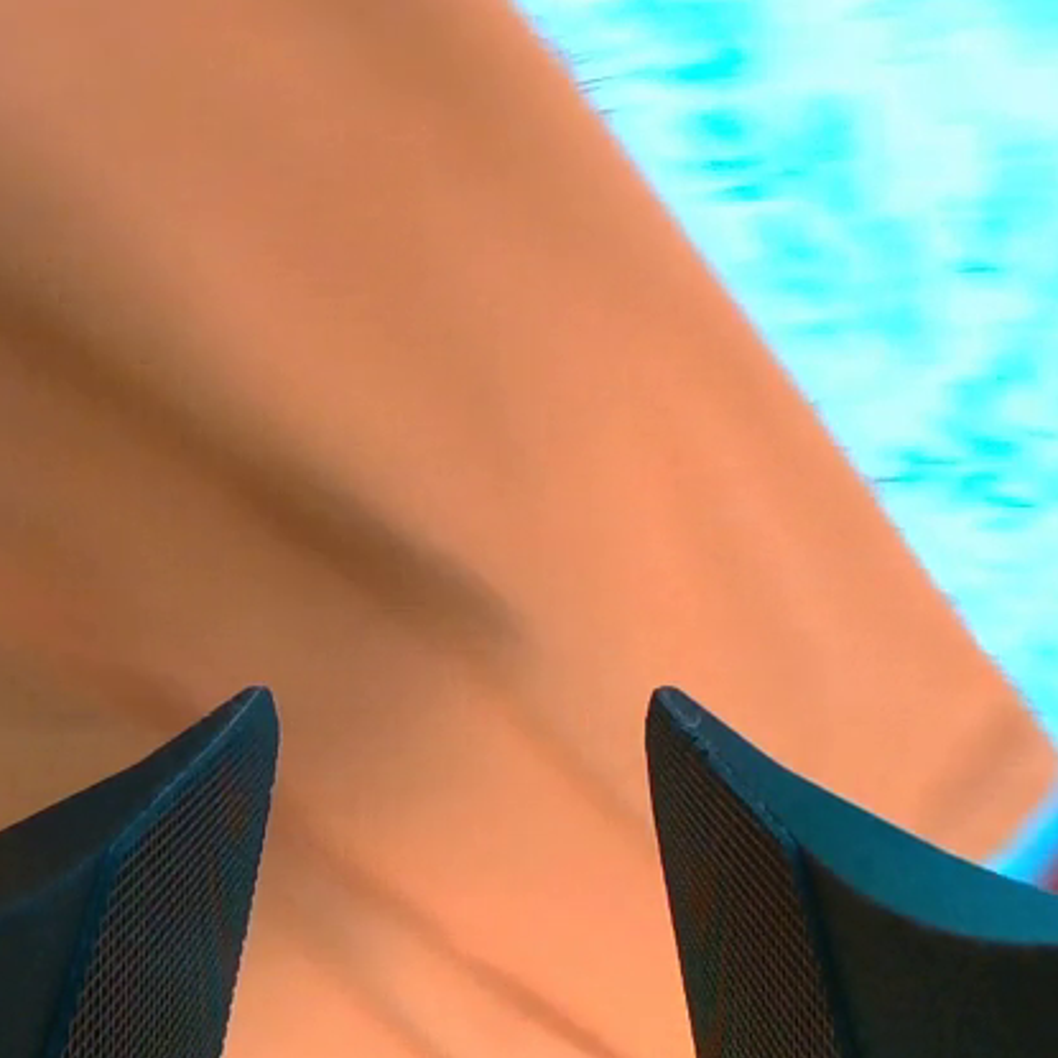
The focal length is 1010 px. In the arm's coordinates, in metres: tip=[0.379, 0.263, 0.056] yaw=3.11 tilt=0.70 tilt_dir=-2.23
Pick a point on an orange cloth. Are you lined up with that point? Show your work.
Orange cloth: at (156, 332)
Going straight down, the gripper lands at: (367, 626)
Error right in the image ~ -0.033 m
Error up in the image ~ 0.054 m
Image right, in the arm's axes = (cos(yaw), sin(yaw)) = (cos(3.11), sin(3.11)) = (-1.000, 0.032)
Image up, in the arm's axes = (-sin(yaw), cos(yaw)) = (-0.032, -1.000)
Move = error right * image right + error up * image up = -0.033 * (-1.000, 0.032) + 0.054 * (-0.032, -1.000) = (0.031, -0.055) m
Goal = tip + move = (0.379, 0.263) + (0.031, -0.055) = (0.410, 0.208) m
Length of the move = sqrt(0.031**2 + (-0.055)**2) = 0.063 m
Lined up (within 0.02 m)? 0.063 >= 0.02, so no
